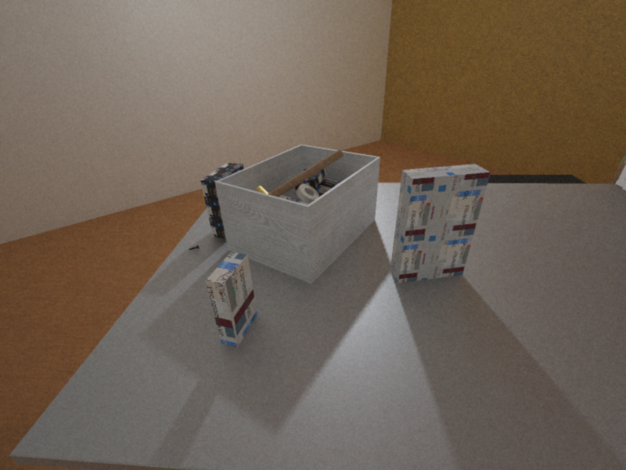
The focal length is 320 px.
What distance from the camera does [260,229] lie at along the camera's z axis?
84.0 cm

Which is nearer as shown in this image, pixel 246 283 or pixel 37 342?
pixel 246 283

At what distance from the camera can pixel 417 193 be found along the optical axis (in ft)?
2.268

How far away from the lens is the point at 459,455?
479 millimetres

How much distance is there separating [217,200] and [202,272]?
22.3 cm

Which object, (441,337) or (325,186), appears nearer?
(441,337)

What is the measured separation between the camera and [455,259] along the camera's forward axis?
808 millimetres

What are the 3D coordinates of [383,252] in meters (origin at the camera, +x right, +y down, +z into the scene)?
(0.204, 0.051, 0.937)

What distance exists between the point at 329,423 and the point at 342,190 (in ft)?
1.724

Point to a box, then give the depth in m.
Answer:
(437, 221), 0.738 m

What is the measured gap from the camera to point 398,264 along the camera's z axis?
80.1cm

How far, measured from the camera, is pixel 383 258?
911 millimetres

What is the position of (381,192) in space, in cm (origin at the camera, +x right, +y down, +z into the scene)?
(27.8, -17.3, 130.3)

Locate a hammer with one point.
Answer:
[303,175]

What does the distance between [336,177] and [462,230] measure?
48.2 cm

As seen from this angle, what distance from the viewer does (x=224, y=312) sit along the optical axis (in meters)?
0.613

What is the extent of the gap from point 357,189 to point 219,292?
1.634 ft

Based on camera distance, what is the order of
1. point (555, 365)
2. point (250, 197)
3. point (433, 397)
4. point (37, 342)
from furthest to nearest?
point (37, 342), point (250, 197), point (555, 365), point (433, 397)

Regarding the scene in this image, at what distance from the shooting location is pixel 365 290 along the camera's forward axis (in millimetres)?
799
